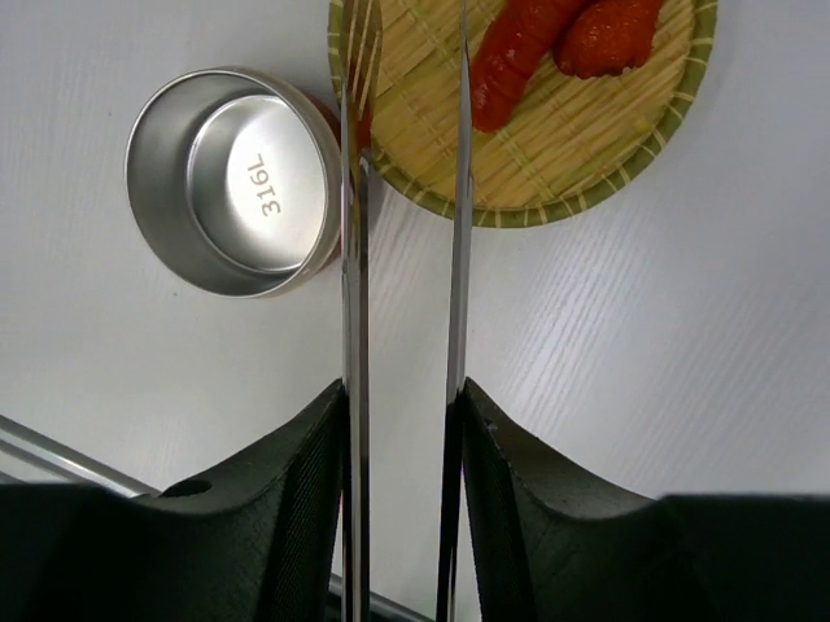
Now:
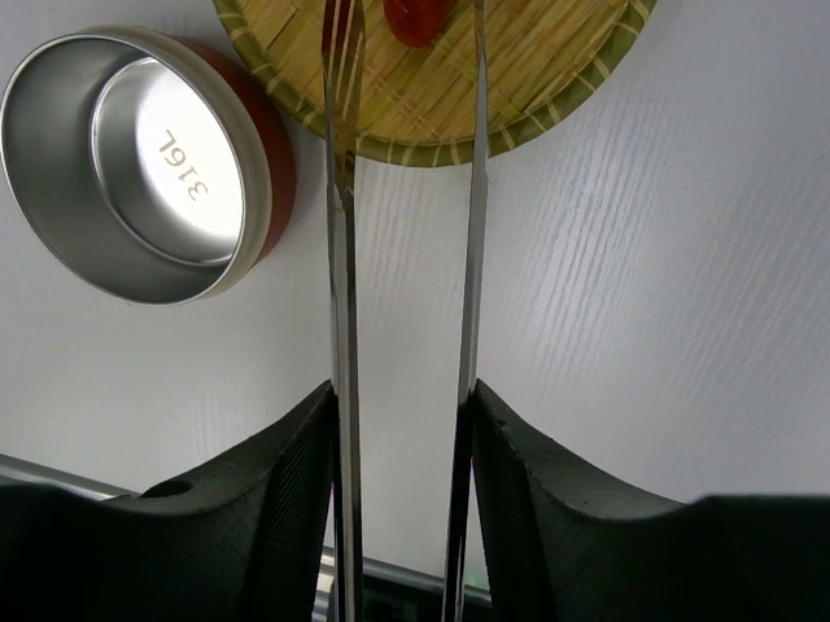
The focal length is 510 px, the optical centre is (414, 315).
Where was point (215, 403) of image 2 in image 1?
[231, 399]
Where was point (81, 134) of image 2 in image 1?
[186, 144]
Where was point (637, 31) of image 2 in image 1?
[655, 154]
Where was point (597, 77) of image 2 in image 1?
[620, 181]
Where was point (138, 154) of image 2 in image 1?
[227, 170]
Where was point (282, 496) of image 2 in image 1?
on the gripper
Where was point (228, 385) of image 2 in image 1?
[248, 384]
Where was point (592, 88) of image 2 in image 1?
[614, 189]
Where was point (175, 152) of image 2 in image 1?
[260, 173]
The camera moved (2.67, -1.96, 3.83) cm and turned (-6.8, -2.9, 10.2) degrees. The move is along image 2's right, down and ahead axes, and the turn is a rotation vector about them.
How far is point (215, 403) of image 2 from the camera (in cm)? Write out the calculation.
Same point in image 1: (231, 399)
Lens distortion: small
With the camera's turn undone = (231, 399) rotated by (6.8, 2.9, -10.2) degrees = (274, 365)
Shift in x = 274 − 215 = 59 px
Pixels from centre = 274 − 414 = -140 px
Depth = (focal length × move right − pixels from centre × move ahead) / shift = (510 × 2.67 − (-140) × 3.83) / 59 = (1361.7 − (-536.2)) / 59 = 1897.9 / 59 = 32.2 cm
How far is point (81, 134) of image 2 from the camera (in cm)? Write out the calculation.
Same point in image 1: (186, 144)
Lens distortion: small
With the camera's turn undone = (186, 144) rotated by (6.8, 2.9, -10.2) degrees = (175, 121)
Shift in x = 175 − 81 = 94 px
Pixels from centre = 175 − 414 = -239 px
Depth = (focal length × move right − pixels from centre × move ahead) / shift = (510 × 2.67 − (-239) × 3.83) / 94 = (1361.7 − (-915.37)) / 94 = 2277.07 / 94 = 24.2 cm
